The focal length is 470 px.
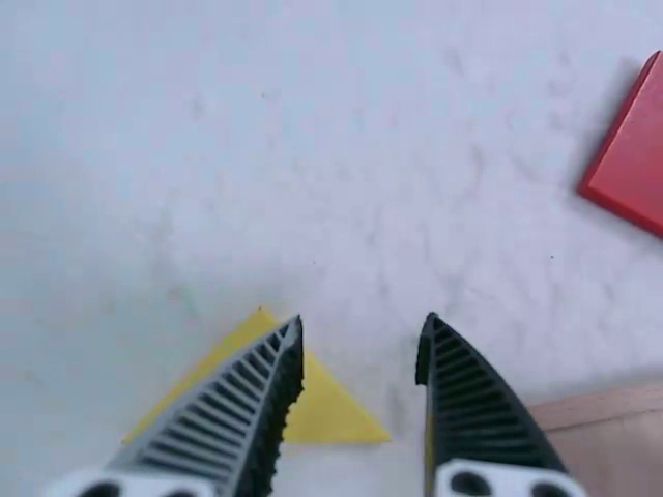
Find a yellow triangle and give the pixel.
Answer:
(326, 409)

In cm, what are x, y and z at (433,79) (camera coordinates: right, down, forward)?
(4.2, -7.0, 19.3)

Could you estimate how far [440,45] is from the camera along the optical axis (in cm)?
19.5

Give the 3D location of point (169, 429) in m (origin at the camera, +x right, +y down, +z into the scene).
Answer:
(-0.030, 0.033, 0.086)

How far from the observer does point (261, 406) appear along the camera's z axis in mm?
94

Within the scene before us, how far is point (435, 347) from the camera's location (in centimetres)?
11.3

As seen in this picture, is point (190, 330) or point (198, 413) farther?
point (190, 330)

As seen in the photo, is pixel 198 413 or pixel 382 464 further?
pixel 382 464

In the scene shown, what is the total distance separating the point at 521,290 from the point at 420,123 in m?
0.08

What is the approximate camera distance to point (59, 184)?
0.625ft

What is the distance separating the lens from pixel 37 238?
7.37 inches

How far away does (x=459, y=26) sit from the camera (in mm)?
196

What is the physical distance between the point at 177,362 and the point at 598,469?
158 millimetres

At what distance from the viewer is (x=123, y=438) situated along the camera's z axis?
0.17 m

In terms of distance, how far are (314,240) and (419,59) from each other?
8.7 centimetres

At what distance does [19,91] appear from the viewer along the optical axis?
0.649 feet

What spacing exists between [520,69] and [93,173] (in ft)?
0.59

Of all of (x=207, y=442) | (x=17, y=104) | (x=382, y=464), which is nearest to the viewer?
(x=207, y=442)
